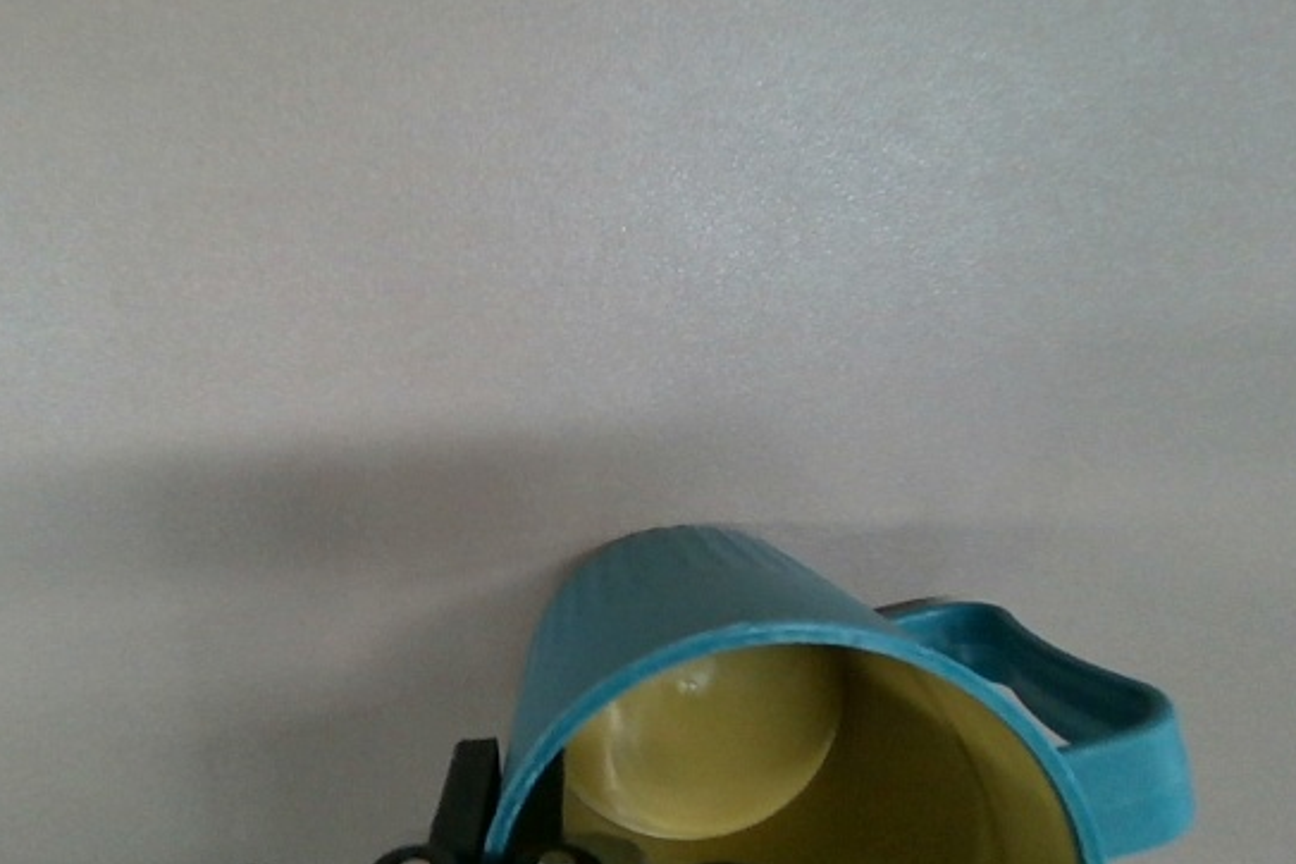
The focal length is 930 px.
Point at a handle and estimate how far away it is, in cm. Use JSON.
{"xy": [1122, 753], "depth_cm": 14.1}
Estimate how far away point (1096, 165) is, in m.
0.195
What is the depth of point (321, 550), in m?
0.211
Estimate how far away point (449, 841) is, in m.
0.127
